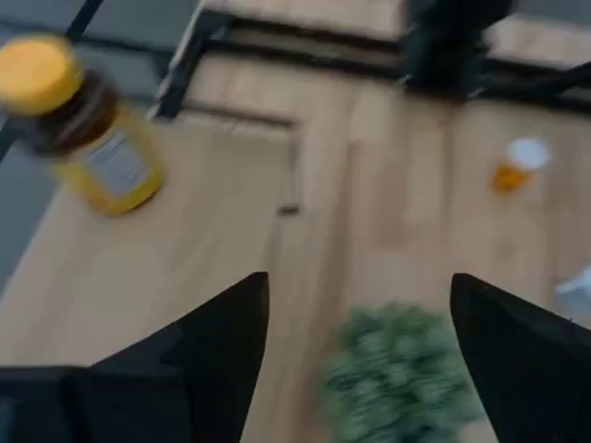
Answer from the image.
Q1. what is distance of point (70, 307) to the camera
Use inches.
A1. 12.7 in or so.

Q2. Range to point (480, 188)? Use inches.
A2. Close to 20.5 in.

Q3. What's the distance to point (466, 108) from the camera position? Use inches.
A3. The camera is 22.7 in from point (466, 108).

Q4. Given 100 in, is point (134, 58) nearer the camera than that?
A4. Yes

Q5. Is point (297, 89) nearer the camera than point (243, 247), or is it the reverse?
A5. point (243, 247)

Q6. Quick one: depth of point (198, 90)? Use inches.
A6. Around 23.6 in.

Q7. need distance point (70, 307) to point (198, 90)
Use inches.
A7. Around 15.0 in.

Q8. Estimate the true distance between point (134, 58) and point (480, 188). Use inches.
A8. That's roughly 60.6 in.

